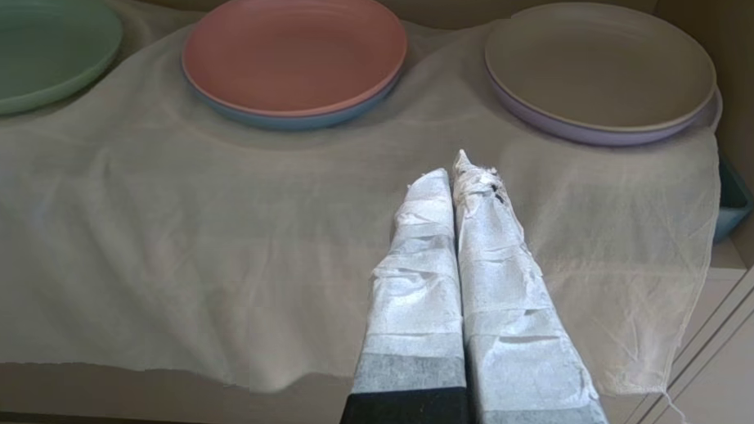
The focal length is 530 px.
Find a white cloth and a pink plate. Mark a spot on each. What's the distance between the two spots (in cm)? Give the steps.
White cloth: at (124, 232), depth ≈ 41.7 cm
Pink plate: at (295, 50), depth ≈ 49.9 cm
Offset across the image ≈ 20.7 cm
Depth offset = 49.9 − 41.7 = 8.2 cm
Distance = √(offset across the image² + depth offset²) = √(20.7² + 8.2²) = 22.3 cm
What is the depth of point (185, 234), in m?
0.42
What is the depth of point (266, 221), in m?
0.41
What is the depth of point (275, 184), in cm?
40.4
